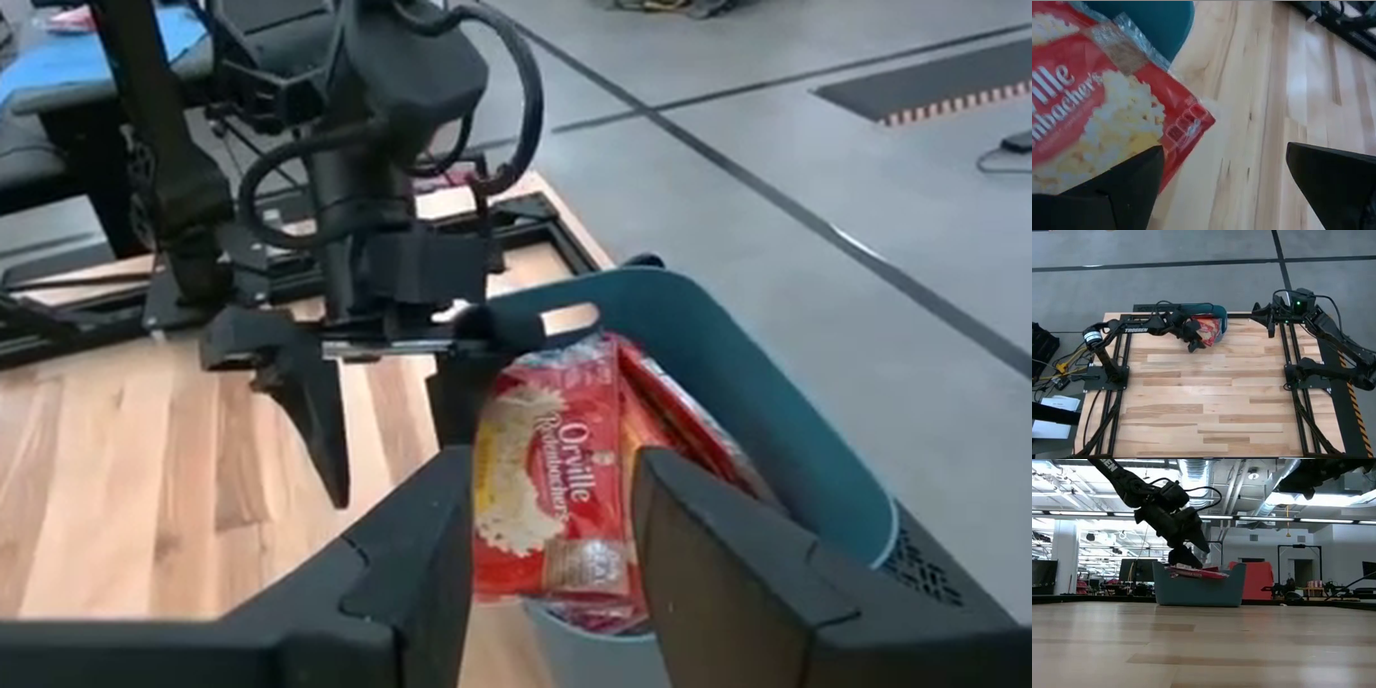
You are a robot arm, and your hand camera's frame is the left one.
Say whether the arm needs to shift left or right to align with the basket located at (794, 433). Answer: right
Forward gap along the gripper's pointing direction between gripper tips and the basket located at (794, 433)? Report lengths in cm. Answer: 29.5
